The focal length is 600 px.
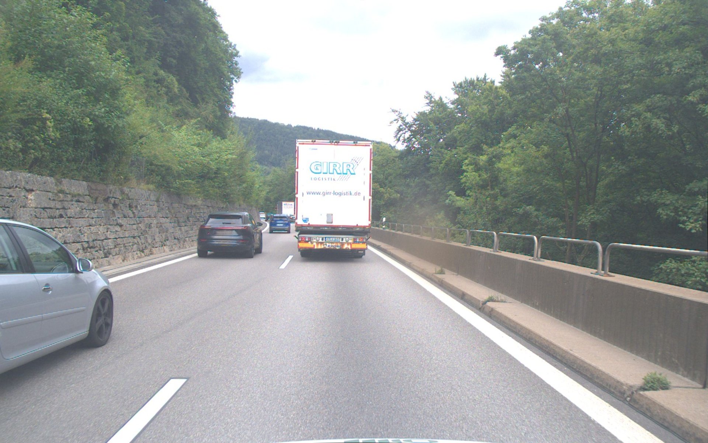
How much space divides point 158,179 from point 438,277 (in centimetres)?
1357

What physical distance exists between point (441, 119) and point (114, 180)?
4403 centimetres

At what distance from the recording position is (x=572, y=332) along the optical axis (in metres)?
7.57

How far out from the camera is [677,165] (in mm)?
16024

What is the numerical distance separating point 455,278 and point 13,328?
10371 millimetres

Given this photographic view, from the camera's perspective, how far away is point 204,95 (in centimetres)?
7088

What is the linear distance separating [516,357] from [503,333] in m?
1.35

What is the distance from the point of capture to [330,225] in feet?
63.5

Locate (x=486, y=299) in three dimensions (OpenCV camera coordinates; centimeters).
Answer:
(217, 135, 1024)

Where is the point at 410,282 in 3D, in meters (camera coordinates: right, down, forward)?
(1.22, 1.47, 14.30)

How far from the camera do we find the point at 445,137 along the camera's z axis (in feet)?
187

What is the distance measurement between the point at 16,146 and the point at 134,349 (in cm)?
774

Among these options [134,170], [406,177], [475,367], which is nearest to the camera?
[475,367]

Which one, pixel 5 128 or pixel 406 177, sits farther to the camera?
pixel 406 177

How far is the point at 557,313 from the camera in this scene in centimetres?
868

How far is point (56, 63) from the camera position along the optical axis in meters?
15.7

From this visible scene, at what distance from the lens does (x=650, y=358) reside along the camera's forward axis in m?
6.14

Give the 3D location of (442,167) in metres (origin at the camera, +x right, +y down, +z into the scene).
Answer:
(7.20, -4.21, 51.79)

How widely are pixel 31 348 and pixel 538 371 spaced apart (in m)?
4.79

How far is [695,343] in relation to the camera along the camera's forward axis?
5.41m

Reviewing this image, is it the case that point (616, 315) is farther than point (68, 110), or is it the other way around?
point (68, 110)

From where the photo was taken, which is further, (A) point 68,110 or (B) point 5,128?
(A) point 68,110

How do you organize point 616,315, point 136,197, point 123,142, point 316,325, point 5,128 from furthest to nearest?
point 136,197 > point 123,142 > point 5,128 > point 316,325 > point 616,315
